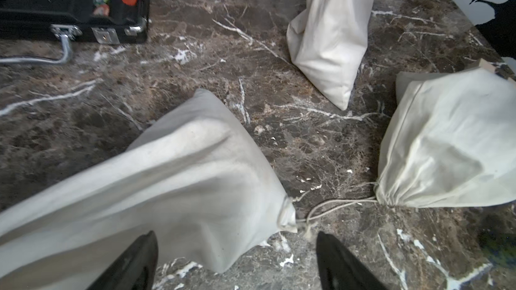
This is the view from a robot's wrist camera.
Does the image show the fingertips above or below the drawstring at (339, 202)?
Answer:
below
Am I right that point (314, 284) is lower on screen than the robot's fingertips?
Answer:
yes
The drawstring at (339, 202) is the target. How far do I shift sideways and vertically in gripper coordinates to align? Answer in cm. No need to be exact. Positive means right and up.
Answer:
14, -12
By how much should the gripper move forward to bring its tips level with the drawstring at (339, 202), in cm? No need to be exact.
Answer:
14
